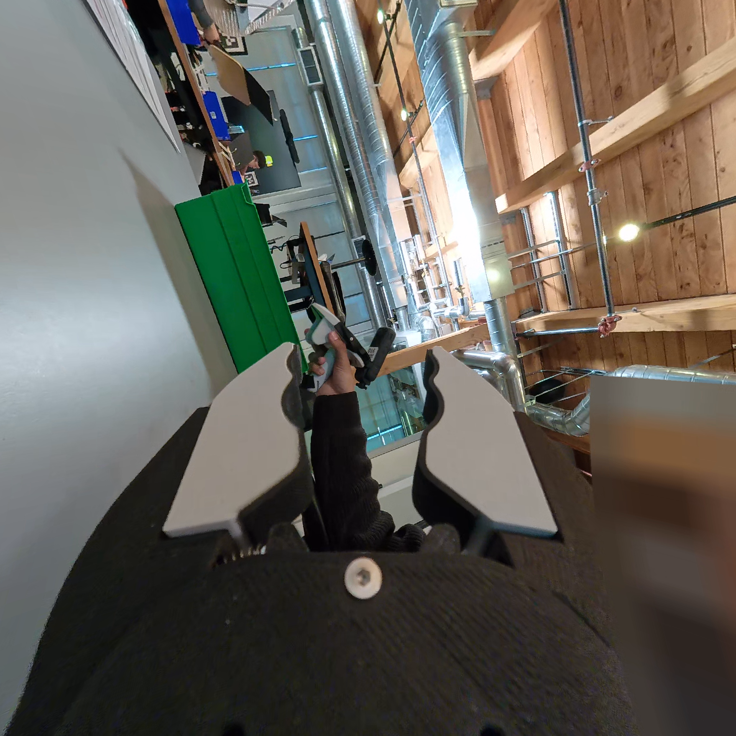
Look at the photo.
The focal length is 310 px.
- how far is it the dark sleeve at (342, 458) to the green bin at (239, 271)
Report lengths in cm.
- 34.3 cm
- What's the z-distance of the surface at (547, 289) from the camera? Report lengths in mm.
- 3293 mm
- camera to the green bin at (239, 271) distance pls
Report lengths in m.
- 0.440 m
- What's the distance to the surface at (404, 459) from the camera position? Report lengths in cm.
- 399.7 cm
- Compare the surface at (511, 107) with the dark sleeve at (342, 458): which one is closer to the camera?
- The dark sleeve at (342, 458)
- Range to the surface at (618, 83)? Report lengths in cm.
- 216.4 cm
